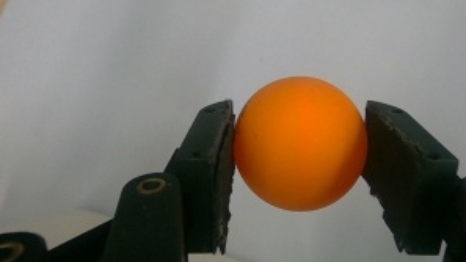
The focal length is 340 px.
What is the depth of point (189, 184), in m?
0.069
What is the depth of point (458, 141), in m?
0.312
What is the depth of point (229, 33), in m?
0.328
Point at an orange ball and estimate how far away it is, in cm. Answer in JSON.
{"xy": [300, 134], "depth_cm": 8.0}
